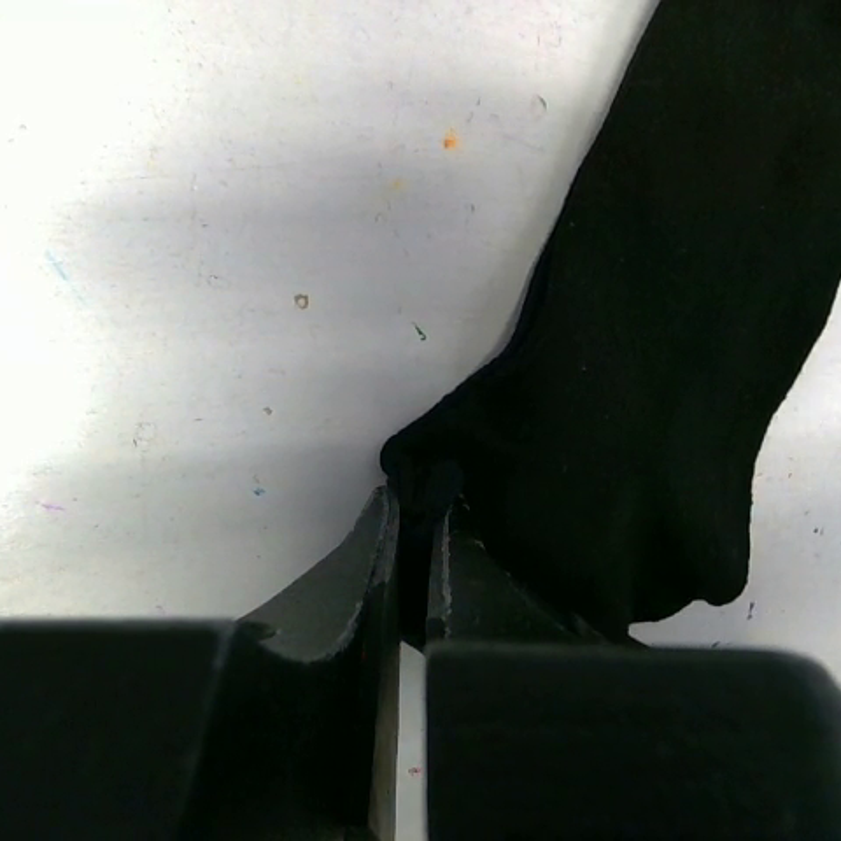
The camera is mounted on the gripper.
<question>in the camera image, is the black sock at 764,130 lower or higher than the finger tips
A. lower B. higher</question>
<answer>B.</answer>
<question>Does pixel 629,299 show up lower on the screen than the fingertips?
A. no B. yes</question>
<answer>A.</answer>
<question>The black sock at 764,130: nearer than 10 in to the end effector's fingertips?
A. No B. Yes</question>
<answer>B.</answer>
